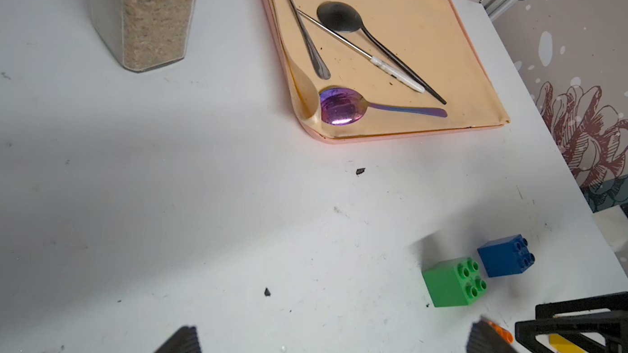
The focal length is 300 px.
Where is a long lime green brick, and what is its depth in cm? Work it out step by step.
Position in the image: (456, 285)
Edge pixels: (429, 293), (479, 273)
Apparent span = sqrt((479 - 429)^2 + (293 - 273)^2) = 54 px
Physical span ≈ 4.8 cm
Depth = focal length * physical span / apparent span = 300 * 4.8 / 54 = 26.7 cm
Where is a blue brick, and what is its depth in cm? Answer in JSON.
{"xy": [504, 255], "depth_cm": 32.5}
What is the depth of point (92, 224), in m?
0.18
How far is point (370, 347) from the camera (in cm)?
24.1
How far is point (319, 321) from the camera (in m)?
0.23
